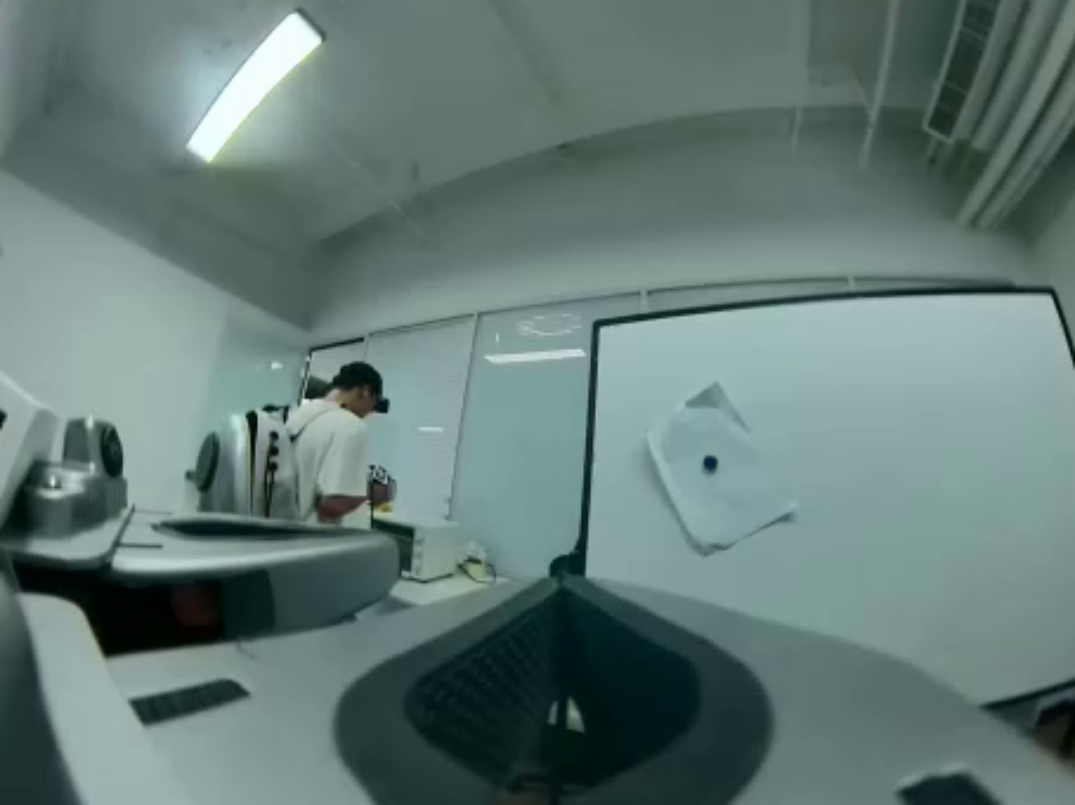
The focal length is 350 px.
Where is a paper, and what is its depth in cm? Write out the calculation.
Position in the image: (717, 478)
Edges: (673, 411), (751, 533)
Apparent size = √((751 − 673)² + (533 − 411)²) = 145 px
Physical size ≈ 29.3 cm
Distance = focal length × physical size ÷ apparent size = 350 × 29.3 ÷ 145 = 70.7 cm
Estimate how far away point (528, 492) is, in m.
1.817
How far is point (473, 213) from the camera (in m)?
2.648
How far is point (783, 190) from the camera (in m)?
1.733
